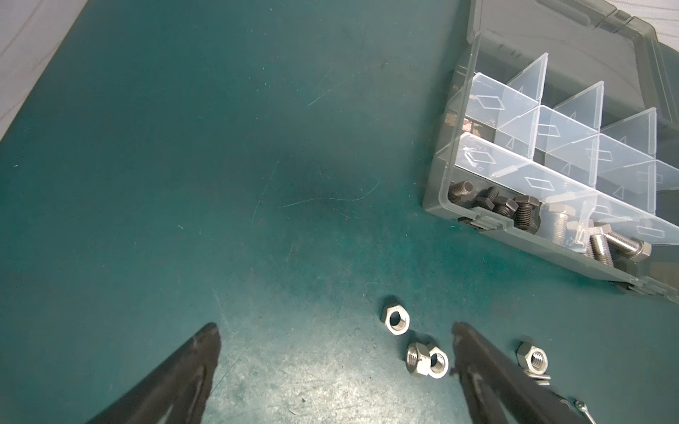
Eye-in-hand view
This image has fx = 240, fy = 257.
Query: quick q: the surface at (x=186, y=296) farther from cam than the surface at (x=319, y=113)?
Result: nope
Query: quick q: the surface at (x=68, y=372) farther from cam than the surface at (x=602, y=180)?
Result: nope
Query: quick q: the surface at (x=616, y=265) farther from cam than the surface at (x=361, y=299)?
Result: yep
Query: how far away is the surface at (x=572, y=281) from the camera in this shot
Result: 10.9 inches
Query: Not the pixel distance, the real one: how far is the surface at (x=616, y=265) from the surface at (x=572, y=281)?
Result: 2.7 inches
Query: Using depth, how far is the surface at (x=319, y=113) from the surface at (x=361, y=299)?
Result: 7.4 inches
Query: What's the spatial distance between the surface at (x=68, y=372) and the surface at (x=186, y=296)?
Result: 3.7 inches
